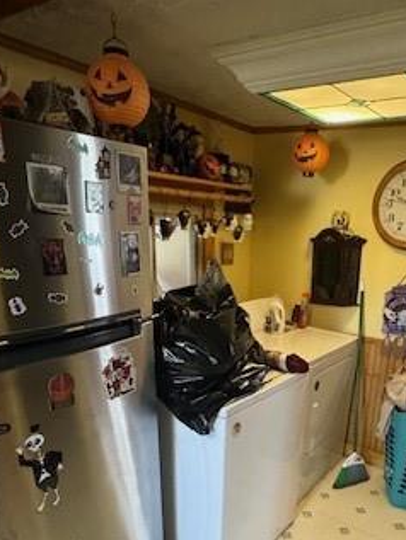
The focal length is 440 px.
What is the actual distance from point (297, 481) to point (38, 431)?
1.42 metres

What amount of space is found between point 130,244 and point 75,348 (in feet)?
1.19

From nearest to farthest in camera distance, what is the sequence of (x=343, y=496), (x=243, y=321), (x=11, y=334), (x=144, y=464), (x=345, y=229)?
(x=11, y=334) < (x=144, y=464) < (x=243, y=321) < (x=343, y=496) < (x=345, y=229)

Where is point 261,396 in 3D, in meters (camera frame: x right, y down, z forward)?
(0.23, 0.50, 1.64)

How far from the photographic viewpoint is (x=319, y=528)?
1.99m

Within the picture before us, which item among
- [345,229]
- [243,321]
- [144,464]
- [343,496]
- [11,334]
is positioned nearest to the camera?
[11,334]

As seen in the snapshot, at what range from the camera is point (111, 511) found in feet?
4.58

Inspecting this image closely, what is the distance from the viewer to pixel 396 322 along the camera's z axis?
253 centimetres

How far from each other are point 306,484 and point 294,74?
6.54 feet

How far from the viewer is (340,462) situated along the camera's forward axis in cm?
263

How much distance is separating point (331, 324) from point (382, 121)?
1.17 meters

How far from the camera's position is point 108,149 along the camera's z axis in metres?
1.38

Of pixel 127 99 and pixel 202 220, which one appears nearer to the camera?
pixel 127 99

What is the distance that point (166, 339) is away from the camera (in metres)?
1.57

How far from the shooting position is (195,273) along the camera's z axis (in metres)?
2.54

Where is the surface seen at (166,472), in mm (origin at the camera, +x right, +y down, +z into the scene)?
(-158, 852, 1714)

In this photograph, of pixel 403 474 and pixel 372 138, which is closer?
pixel 403 474

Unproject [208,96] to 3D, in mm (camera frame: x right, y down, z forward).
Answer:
(56, -808, 2473)

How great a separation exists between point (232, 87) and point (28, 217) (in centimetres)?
143

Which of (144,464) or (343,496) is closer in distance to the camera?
(144,464)

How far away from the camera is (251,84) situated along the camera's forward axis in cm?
197

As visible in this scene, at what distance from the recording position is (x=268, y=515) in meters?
1.82

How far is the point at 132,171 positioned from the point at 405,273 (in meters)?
1.78
